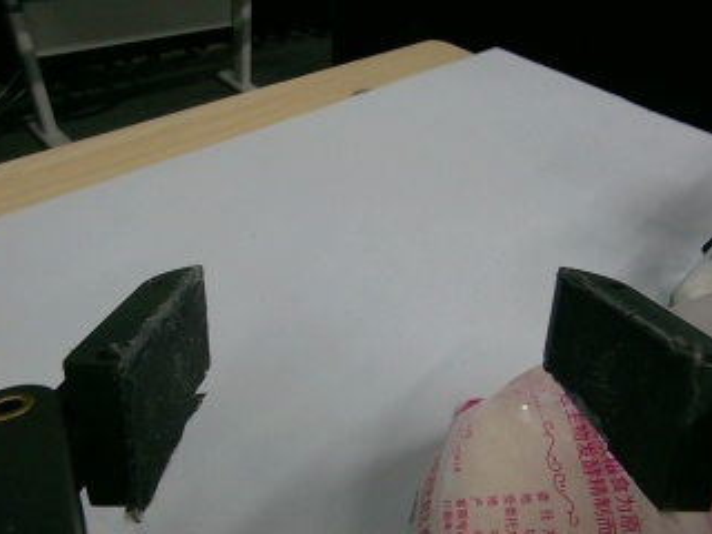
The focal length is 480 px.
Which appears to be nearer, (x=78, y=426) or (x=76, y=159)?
(x=78, y=426)

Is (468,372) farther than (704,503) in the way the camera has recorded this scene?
Yes

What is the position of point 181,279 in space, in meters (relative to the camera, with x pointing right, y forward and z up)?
(-0.033, 0.089, -0.002)

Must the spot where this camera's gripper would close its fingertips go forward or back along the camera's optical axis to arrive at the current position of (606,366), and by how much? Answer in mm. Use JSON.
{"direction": "back", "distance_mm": 30}

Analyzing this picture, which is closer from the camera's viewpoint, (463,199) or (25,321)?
(25,321)

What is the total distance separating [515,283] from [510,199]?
0.104m

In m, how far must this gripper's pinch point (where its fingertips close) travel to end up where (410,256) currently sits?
0.232

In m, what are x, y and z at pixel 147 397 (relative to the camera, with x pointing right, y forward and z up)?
(-0.031, 0.071, -0.019)

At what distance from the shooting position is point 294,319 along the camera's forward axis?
28.8 centimetres

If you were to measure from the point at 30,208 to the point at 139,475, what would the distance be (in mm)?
324

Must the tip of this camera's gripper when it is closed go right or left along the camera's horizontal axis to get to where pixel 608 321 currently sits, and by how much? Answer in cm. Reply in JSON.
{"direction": "right", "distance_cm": 3.8}

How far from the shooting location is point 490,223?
15.09 inches

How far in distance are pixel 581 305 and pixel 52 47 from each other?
1.793 m

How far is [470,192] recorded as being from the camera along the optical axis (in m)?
0.412

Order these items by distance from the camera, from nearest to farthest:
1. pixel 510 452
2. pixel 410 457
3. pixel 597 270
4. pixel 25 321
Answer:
1. pixel 510 452
2. pixel 410 457
3. pixel 25 321
4. pixel 597 270

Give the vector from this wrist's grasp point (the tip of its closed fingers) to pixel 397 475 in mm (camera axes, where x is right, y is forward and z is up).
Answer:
(15, 115, -91)

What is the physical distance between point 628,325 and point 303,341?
0.214 meters

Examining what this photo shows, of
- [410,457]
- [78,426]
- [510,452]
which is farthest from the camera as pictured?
[410,457]

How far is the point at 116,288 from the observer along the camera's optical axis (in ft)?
0.930

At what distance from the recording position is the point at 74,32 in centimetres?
145.3

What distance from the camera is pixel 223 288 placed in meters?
0.296

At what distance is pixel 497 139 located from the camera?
1.590ft

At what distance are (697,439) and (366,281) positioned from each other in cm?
25.4

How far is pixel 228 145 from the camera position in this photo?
408 mm

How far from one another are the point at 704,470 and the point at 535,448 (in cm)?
9.0

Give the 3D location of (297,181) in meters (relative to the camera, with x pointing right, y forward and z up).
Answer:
(-0.048, 0.386, 0.069)

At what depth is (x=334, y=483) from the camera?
222 millimetres
